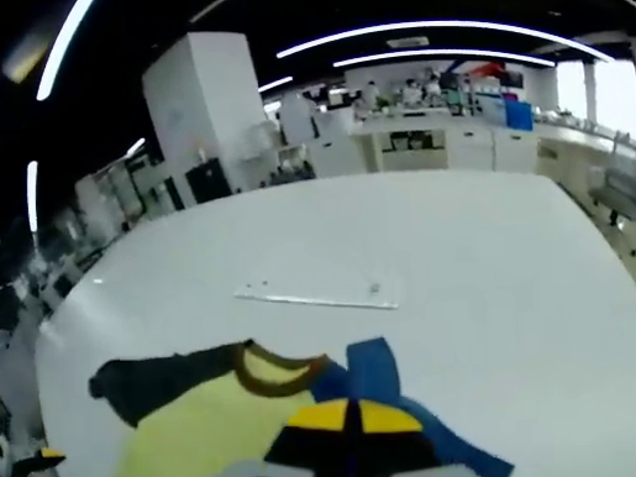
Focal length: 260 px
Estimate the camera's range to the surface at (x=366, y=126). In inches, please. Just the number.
95.1
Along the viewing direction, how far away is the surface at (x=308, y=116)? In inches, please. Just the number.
85.5
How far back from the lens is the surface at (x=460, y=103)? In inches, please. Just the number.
155.4
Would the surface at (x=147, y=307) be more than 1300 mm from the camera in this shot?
No.
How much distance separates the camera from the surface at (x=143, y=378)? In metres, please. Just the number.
0.320
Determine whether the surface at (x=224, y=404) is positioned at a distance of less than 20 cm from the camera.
No.
